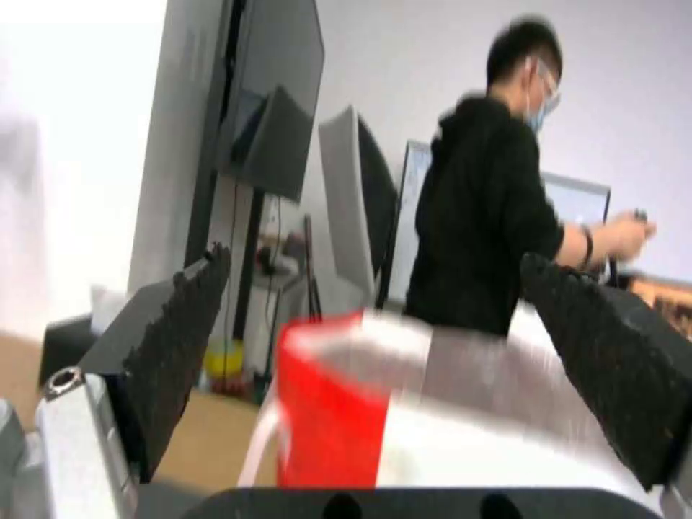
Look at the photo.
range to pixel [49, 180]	823 mm.
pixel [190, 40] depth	892 mm.
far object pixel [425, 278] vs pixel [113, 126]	Pixel [425, 278].
